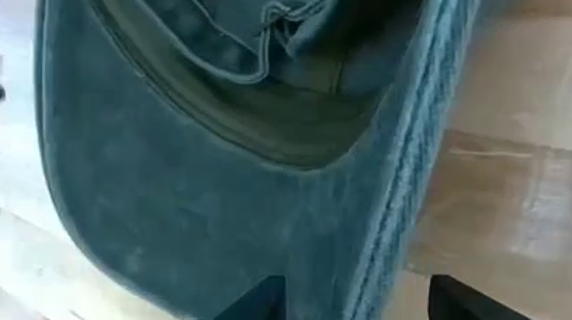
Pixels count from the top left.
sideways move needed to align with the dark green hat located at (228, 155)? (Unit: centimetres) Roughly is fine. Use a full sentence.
Compared with the fingertips, the dark green hat located at (228, 155) sits off to the side by 4 cm left.
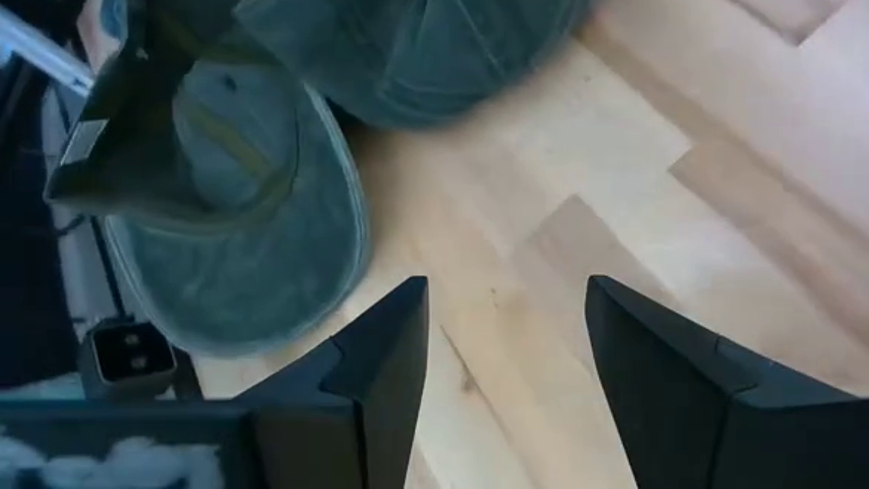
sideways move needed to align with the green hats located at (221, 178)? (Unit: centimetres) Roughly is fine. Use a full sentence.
Compared with the fingertips, the green hats located at (221, 178) sit off to the side by 17 cm left.
